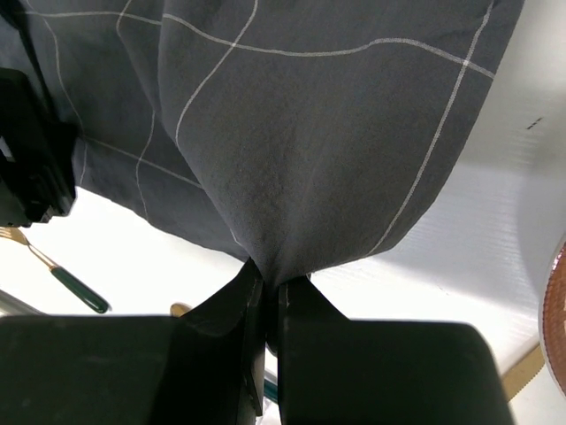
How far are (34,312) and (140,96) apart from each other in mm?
455

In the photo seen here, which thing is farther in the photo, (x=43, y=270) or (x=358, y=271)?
(x=43, y=270)

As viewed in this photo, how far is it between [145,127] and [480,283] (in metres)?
0.23

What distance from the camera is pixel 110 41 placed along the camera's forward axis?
219 mm

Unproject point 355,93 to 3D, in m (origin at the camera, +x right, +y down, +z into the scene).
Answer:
(0.027, -0.048, 0.144)

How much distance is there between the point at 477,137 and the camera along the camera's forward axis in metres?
0.15

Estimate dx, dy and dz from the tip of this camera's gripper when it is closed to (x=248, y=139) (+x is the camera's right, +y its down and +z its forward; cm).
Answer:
(-1.3, -5.1, 0.8)

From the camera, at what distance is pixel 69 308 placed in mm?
444

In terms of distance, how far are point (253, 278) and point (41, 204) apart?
18.9 centimetres

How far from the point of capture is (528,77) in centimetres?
13.6

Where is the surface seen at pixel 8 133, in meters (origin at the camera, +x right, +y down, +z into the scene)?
(-0.155, -0.042, 0.189)

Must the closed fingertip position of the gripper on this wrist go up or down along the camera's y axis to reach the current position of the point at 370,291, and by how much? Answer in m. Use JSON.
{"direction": "down", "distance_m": 0.032}

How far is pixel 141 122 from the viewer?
0.23m

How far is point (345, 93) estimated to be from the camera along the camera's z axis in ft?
0.48

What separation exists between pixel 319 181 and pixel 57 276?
39.8 centimetres

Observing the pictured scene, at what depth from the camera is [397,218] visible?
13.9 centimetres

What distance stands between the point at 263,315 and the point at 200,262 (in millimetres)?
200

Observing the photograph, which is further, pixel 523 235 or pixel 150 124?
pixel 150 124

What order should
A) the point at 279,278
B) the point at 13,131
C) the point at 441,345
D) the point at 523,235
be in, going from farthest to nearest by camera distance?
the point at 13,131 > the point at 523,235 > the point at 279,278 > the point at 441,345

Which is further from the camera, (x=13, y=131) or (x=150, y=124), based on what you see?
(x=150, y=124)

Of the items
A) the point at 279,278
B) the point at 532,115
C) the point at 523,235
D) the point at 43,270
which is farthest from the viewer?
the point at 43,270

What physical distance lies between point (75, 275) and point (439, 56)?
426 mm

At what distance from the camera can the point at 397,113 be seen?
13.7 cm

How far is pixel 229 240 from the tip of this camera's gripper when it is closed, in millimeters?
88

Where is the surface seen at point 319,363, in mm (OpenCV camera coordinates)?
(3, 14, 31)

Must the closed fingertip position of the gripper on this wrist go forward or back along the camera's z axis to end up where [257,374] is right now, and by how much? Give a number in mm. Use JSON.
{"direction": "back", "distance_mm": 71}

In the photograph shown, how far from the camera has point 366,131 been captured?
139 millimetres
